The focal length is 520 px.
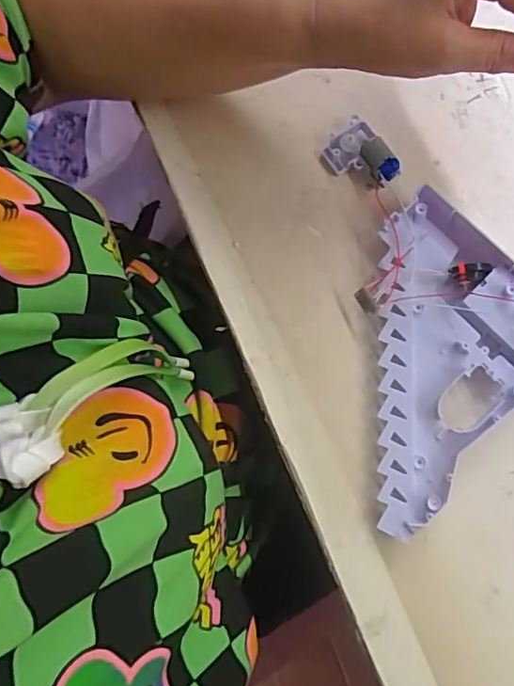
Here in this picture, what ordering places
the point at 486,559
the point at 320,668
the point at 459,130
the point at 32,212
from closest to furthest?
1. the point at 32,212
2. the point at 486,559
3. the point at 459,130
4. the point at 320,668

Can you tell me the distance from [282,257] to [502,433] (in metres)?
0.173

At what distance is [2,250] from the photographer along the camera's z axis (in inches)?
9.77

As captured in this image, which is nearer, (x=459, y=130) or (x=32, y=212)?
(x=32, y=212)

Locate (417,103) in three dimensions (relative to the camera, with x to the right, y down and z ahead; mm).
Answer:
(114, -169, 336)

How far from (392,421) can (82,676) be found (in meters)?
0.178

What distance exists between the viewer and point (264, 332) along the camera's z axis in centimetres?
33.0

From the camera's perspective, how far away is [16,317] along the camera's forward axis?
0.803ft

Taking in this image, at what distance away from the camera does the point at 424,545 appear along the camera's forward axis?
295mm

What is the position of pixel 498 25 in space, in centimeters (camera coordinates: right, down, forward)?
(12.0, -15.9, 22.7)

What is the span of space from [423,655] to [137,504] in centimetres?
17.7

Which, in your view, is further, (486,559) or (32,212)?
(486,559)

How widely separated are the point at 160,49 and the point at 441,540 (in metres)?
0.320

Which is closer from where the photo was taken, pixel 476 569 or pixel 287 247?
pixel 476 569

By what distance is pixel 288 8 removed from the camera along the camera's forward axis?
0.823 ft

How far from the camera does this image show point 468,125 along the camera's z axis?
1.066ft

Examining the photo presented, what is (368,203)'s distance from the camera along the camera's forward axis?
0.330 m

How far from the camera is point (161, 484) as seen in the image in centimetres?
26.7

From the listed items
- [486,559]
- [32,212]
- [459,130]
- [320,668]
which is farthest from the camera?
[320,668]

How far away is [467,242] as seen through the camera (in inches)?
11.68

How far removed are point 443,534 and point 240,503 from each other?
0.446 feet

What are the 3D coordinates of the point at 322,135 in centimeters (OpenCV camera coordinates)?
(4.8, -14.5, 34.3)

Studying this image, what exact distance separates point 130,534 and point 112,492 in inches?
0.86
